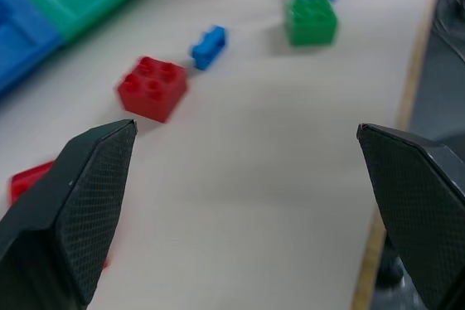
Measure the width of the blue block near column 209, row 49 from the image.
roughly 1.5 centimeters
